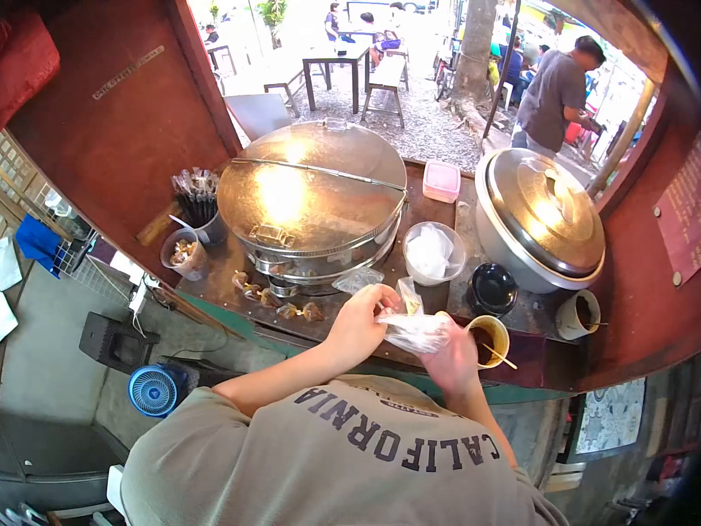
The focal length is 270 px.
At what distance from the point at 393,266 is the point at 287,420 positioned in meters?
0.491

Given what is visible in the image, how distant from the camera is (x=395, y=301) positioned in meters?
0.391

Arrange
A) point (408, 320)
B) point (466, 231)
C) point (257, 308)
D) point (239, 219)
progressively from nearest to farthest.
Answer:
point (408, 320) → point (239, 219) → point (257, 308) → point (466, 231)

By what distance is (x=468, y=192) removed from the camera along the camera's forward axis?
0.762 m

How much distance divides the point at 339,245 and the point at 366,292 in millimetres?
124

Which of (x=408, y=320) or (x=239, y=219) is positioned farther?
(x=239, y=219)

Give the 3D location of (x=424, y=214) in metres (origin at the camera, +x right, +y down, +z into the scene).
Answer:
(0.211, -0.138, 0.738)

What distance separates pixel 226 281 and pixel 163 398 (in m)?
0.640

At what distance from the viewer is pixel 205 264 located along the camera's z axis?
64.6 cm

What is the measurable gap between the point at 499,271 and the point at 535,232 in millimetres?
131

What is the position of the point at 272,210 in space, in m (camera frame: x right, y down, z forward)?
(-0.355, -0.243, 1.189)

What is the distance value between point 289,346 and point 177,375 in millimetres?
732

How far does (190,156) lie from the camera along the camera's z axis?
0.604m

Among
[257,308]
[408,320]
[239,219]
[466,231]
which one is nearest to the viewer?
[408,320]

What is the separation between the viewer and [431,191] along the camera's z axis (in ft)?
2.387

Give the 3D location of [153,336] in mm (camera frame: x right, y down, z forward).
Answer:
(-1392, 511, 1492)

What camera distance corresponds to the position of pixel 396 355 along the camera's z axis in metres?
0.555

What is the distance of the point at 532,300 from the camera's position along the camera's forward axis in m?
0.593

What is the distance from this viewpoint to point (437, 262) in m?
0.615

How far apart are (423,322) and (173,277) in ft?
2.031

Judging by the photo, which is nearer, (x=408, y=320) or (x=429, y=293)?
(x=408, y=320)

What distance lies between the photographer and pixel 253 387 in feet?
1.070
